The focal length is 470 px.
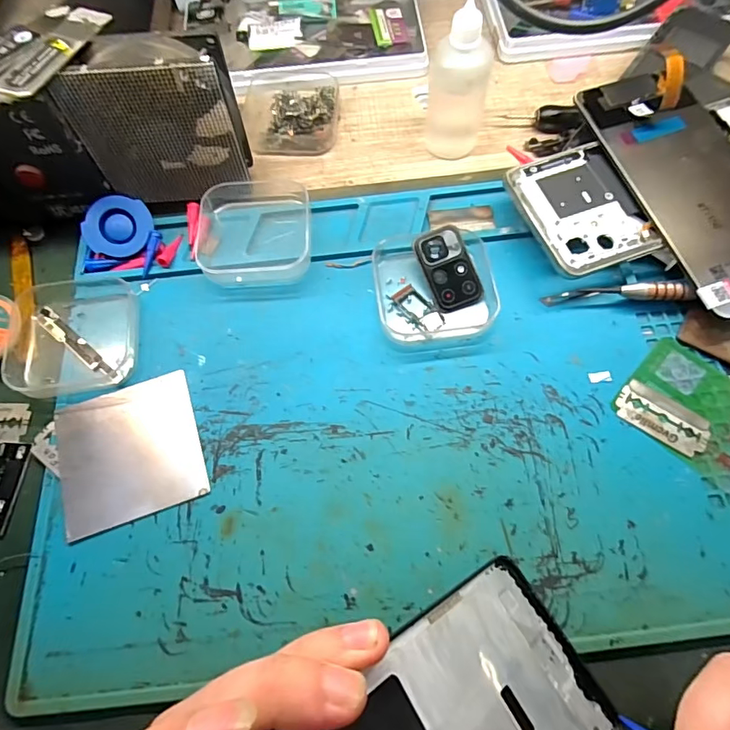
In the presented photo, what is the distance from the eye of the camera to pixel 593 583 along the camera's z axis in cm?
20.0

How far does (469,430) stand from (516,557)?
2.36 inches

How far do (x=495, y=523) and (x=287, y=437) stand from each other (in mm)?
106

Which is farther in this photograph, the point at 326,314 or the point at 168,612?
the point at 326,314

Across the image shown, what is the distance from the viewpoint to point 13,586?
0.21 m

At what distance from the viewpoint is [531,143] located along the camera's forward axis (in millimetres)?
304

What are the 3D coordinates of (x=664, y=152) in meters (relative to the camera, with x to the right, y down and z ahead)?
(0.171, -0.121, 0.265)

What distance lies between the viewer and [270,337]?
0.833 ft

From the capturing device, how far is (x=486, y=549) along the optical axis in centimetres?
20.7

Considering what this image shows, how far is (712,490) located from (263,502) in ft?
0.68

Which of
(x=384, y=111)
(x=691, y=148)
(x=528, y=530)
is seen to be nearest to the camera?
(x=528, y=530)

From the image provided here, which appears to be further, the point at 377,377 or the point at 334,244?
the point at 334,244

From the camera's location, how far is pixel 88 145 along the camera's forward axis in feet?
0.80

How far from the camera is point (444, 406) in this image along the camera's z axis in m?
0.23

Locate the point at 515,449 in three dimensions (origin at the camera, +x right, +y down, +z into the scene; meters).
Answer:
(0.072, 0.041, 0.225)

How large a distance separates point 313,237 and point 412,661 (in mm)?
213

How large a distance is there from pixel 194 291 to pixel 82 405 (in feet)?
0.27

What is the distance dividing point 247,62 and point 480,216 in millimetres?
219

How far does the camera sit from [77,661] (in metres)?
0.20

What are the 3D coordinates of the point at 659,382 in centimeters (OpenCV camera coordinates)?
(14.8, 0.9, 23.5)

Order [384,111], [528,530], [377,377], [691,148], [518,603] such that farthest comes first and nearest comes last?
[384,111] → [691,148] → [377,377] → [528,530] → [518,603]

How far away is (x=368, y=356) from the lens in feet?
0.81
